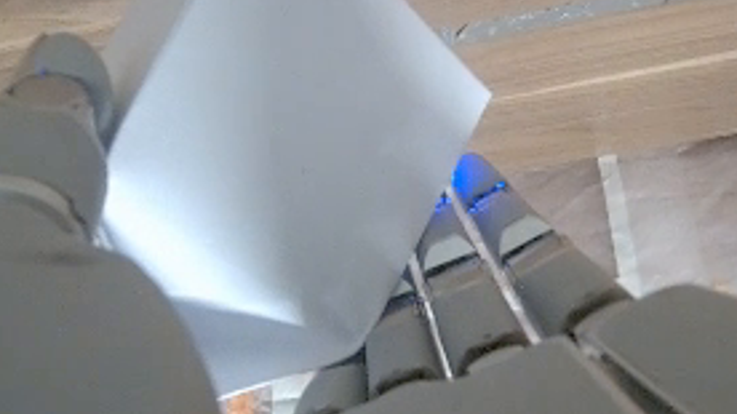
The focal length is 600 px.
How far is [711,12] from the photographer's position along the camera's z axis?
0.39m

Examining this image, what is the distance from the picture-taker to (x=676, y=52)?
425 mm

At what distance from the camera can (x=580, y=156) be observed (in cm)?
59.3

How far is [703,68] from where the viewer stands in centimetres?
45.2

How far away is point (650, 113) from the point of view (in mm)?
520

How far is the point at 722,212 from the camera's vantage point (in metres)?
0.56

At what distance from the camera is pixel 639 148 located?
0.59 meters

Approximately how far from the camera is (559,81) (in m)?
0.45

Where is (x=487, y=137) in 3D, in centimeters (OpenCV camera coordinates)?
(10.4, -5.5, 52.5)

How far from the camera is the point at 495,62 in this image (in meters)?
0.41
